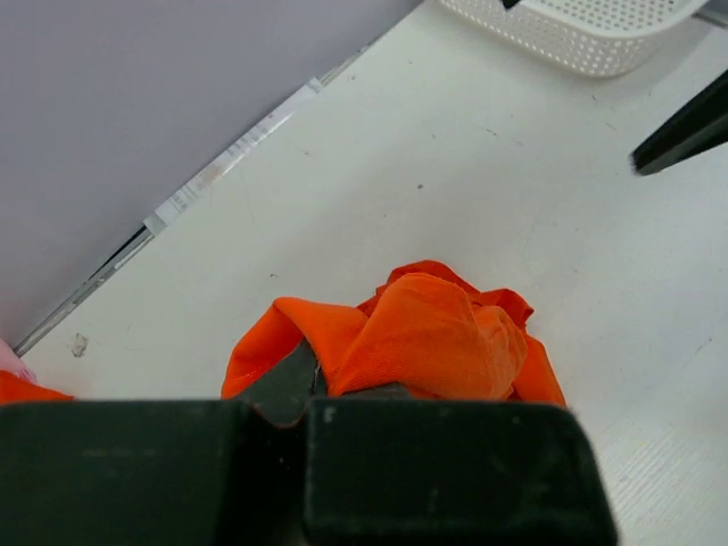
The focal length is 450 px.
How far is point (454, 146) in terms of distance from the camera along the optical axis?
0.550 m

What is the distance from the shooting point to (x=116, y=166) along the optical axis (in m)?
0.544

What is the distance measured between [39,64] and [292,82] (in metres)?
0.317

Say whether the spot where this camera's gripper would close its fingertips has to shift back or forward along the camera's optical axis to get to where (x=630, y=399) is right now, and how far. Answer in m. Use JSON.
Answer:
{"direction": "forward", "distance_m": 0.262}

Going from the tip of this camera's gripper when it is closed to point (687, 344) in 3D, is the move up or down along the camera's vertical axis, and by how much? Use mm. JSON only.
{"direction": "down", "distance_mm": 47}

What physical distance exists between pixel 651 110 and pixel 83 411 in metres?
0.633

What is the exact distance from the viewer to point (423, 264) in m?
0.493

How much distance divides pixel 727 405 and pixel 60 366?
72.2cm

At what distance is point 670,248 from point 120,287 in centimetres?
64.6

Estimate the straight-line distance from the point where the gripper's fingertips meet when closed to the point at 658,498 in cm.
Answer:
39.4

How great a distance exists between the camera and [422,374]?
4.21 inches

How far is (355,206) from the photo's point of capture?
54.9 centimetres

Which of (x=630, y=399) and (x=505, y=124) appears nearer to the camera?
(x=630, y=399)

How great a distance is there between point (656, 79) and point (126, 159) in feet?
2.121

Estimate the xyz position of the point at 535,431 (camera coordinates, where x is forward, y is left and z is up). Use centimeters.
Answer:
(3.3, -1.3, -1.1)

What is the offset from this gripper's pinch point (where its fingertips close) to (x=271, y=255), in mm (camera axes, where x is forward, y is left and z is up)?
(400, 98, 44)

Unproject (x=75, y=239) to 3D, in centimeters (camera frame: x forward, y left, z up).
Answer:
(56.8, 35.9, 4.9)

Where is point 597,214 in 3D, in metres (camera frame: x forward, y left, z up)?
(0.481, -0.263, 0.068)

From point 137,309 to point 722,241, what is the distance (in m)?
0.662

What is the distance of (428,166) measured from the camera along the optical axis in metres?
0.548

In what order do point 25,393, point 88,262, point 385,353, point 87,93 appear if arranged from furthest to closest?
point 88,262, point 25,393, point 87,93, point 385,353

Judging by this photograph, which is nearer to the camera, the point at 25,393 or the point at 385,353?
the point at 385,353

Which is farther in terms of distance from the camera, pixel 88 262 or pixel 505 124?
pixel 88 262

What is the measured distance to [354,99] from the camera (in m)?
0.611

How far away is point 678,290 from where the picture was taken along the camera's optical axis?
436 millimetres

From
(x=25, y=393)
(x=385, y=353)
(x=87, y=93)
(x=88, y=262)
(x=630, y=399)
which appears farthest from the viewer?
(x=88, y=262)

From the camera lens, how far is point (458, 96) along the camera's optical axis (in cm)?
57.6
